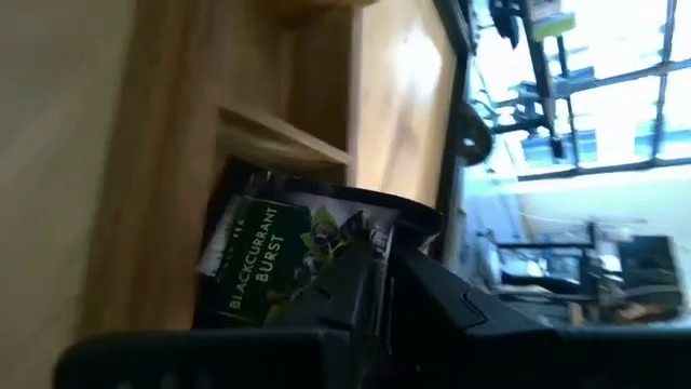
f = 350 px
<question>The black sachet at (270, 265) relative to the end effector axis, up/down, as seen from the wrist camera? Reply in plain English.</question>
<answer>0.009 meters down in the tool frame.</answer>
<question>What left-right shift would put the TCP in line with the black sachet at (270, 265)? Reply in plain English.</question>
<answer>Approximately 0.039 meters left.</answer>
<question>The black sachet at (270, 265) is how far from the camera? Reply in plain English.</question>
<answer>It's about 0.121 meters away.</answer>
